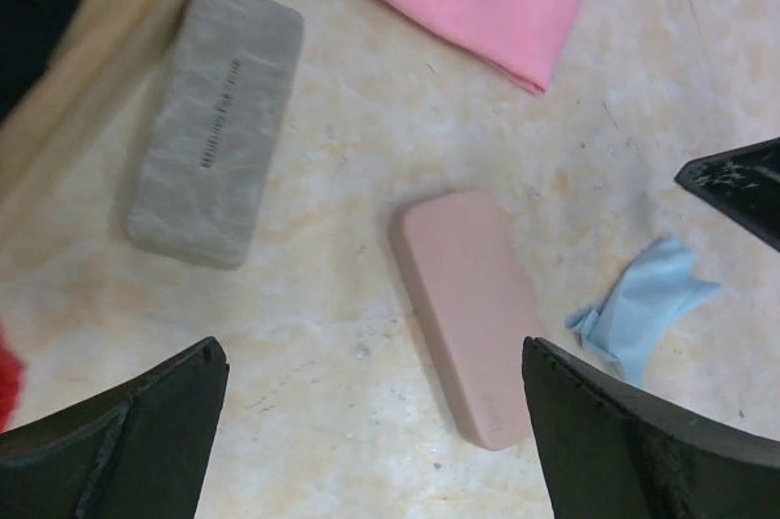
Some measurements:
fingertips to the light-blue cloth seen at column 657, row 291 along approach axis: 16.3cm
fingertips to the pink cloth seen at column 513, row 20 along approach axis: 29.5cm
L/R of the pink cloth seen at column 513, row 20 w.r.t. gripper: Right
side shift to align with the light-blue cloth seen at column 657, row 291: Right 21.3cm
